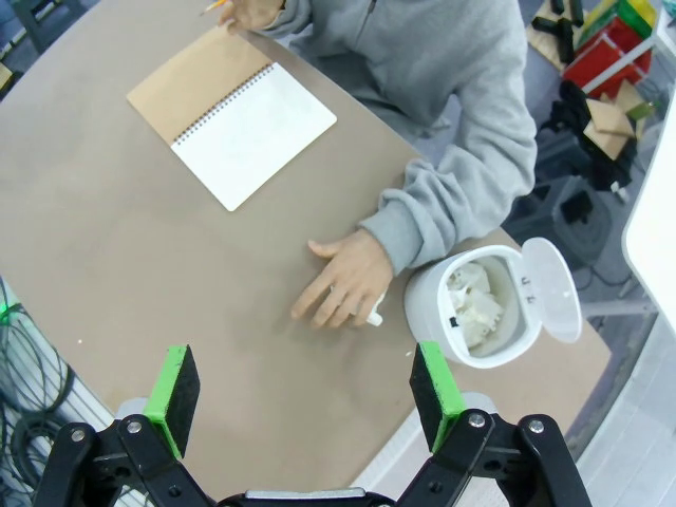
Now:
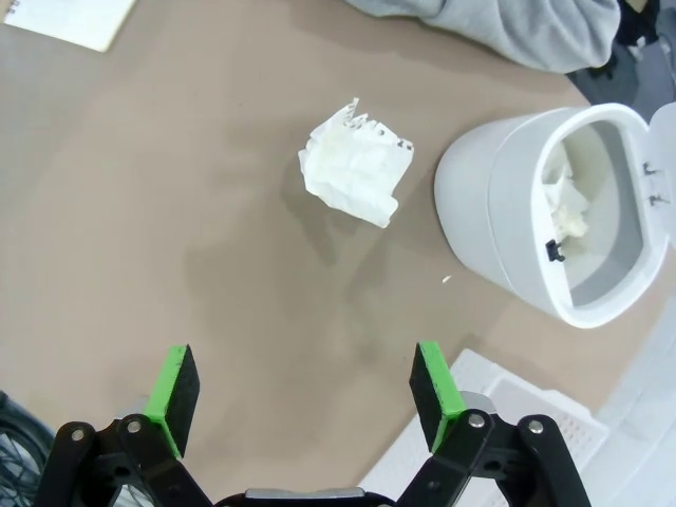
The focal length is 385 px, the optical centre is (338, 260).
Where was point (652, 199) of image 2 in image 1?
[528, 298]
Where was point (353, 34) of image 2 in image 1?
[366, 204]
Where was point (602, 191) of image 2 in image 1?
[509, 301]
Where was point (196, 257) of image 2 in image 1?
[262, 320]
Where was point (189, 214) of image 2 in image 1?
[262, 295]
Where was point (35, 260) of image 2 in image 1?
[152, 302]
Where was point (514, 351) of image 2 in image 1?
hidden
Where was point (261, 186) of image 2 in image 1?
[306, 285]
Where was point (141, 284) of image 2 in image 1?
[223, 331]
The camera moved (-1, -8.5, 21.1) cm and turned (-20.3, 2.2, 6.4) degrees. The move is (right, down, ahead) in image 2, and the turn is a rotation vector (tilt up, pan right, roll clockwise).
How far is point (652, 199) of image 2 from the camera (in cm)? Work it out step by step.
Match in image 1: (528, 298)
Lens distortion: too large to triangulate
Depth: about 19.9 cm
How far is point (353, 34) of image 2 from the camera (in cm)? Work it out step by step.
Match in image 1: (366, 204)
Lens distortion: too large to triangulate
Depth: about 26.9 cm
